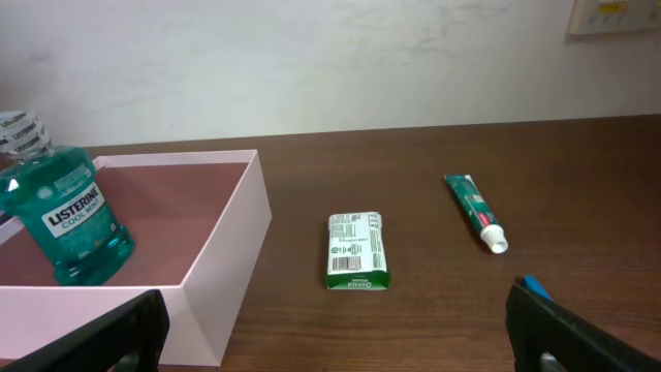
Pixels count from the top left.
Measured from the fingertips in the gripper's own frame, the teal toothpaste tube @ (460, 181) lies 16.4 cm right, 9.9 cm down and 31.4 cm forward.
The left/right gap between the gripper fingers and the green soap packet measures 2.4 cm right.
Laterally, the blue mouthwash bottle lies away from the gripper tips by 24.2 cm left.
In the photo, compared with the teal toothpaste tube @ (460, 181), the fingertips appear lower.
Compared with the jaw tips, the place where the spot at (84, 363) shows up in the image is lower.
